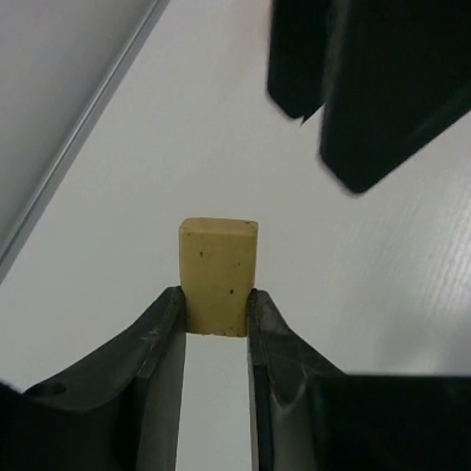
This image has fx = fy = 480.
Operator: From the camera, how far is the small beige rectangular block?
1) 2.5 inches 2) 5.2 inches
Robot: 2)
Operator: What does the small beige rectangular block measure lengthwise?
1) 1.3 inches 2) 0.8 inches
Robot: 1)
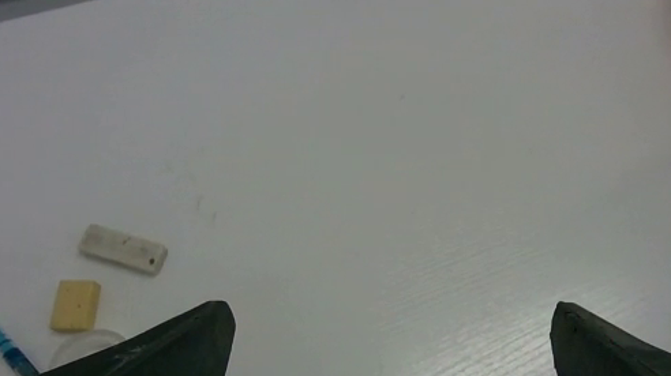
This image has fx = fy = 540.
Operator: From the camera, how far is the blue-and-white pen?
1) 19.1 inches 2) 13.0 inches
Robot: 2)
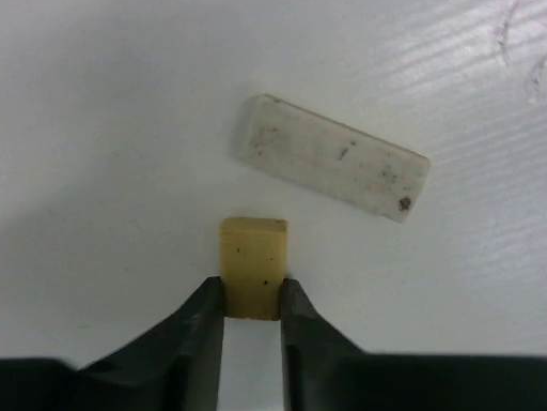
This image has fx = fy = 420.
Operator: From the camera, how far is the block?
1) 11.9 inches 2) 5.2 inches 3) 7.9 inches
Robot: 2)
